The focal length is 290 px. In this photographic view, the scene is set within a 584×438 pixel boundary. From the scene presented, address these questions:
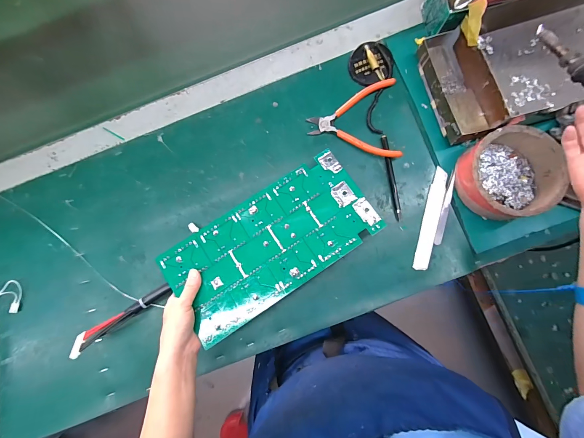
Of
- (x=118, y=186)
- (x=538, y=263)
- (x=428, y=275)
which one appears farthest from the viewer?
(x=538, y=263)

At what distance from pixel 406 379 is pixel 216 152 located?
1.301 ft

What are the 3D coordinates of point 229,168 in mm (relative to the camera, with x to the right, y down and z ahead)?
(-100, -82, 462)

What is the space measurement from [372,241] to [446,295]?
84.5 centimetres

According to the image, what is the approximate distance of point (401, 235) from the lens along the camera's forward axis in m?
0.437

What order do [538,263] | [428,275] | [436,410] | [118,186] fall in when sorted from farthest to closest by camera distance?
[538,263], [118,186], [428,275], [436,410]

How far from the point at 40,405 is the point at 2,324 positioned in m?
0.138

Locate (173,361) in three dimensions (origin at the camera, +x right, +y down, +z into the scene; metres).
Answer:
(-0.137, 0.164, 0.329)

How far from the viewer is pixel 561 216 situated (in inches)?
16.25

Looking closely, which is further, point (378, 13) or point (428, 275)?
point (378, 13)

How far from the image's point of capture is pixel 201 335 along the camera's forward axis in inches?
14.50

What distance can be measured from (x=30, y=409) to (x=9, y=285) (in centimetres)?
19.0

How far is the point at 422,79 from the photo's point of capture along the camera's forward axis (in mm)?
449

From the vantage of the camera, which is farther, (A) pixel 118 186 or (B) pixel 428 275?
(A) pixel 118 186

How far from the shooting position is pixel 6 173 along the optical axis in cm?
48.3

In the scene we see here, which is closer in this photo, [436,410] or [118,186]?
[436,410]

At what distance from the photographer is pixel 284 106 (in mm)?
464

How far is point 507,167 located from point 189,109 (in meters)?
0.503

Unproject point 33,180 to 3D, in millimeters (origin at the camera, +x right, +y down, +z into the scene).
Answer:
(-434, -65, 480)

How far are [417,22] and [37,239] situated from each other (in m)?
0.705

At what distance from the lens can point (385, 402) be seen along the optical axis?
19.7 centimetres

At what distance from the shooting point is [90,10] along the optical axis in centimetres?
50.2

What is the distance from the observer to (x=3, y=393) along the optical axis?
43.5 cm
